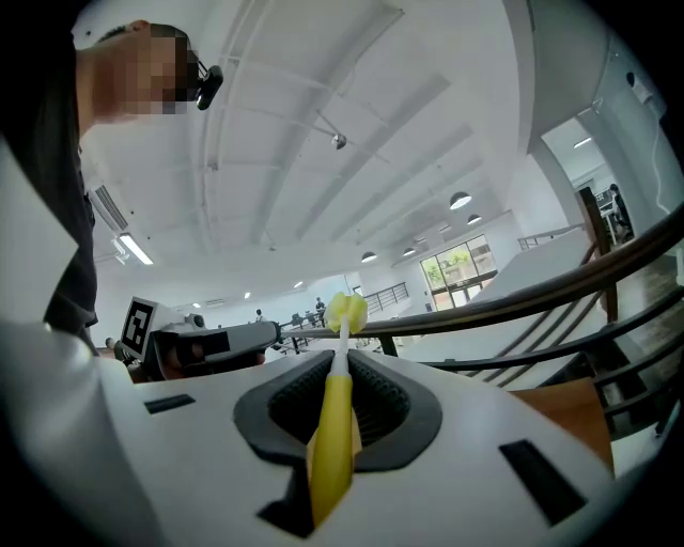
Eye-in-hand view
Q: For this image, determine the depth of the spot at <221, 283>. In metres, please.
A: approximately 4.065 m
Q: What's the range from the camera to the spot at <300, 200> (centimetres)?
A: approximately 381.1 cm
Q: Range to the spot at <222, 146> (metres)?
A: approximately 1.511 m
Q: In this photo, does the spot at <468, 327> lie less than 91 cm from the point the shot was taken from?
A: yep
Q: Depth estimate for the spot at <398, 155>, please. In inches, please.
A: approximately 120.0 in
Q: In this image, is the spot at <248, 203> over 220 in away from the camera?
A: nope
